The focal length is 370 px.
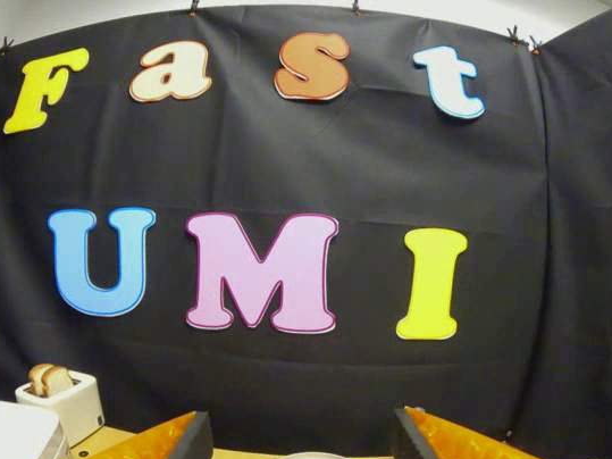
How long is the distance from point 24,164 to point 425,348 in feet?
4.029

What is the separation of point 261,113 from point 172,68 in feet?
1.035

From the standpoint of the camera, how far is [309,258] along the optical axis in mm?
834

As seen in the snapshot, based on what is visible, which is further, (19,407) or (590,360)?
(590,360)

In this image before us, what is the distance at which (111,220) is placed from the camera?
82.7 cm

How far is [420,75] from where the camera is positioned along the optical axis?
0.911 m

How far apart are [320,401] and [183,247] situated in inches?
21.59

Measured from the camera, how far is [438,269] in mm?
842

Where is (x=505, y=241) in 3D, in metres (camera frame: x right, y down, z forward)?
(0.531, 0.027, 0.857)

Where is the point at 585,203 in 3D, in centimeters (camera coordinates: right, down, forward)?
(75.1, -9.5, 75.8)

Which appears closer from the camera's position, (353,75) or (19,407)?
(19,407)

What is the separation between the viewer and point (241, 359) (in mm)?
810

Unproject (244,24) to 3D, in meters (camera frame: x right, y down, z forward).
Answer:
(-0.174, -0.691, 0.896)

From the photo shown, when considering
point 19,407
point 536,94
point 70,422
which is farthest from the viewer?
point 536,94

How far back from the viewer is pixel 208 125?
0.859 meters

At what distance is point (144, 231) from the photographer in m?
0.831

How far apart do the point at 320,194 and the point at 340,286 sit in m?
0.249

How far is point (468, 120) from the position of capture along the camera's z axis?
896 millimetres

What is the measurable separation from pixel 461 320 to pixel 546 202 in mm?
471

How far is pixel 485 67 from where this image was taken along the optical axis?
3.058 feet

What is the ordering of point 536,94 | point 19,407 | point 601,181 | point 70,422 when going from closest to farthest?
point 19,407 → point 70,422 → point 601,181 → point 536,94

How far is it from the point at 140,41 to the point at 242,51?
1.117ft
